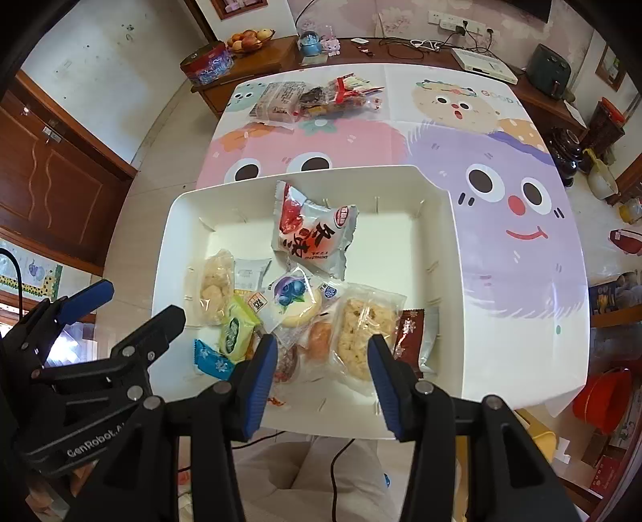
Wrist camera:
Measured from the camera, the white tray near (442, 282) is 22 cm away.
Ranking the red-and-white packet near (310, 235) and the cartoon tablecloth near (500, 160) by depth, the farther comes out as the cartoon tablecloth.
The camera is separated from pixel (411, 107) by 33 cm.
From the lens, the rice-crisp packet near (360, 334) is about 24 cm away.
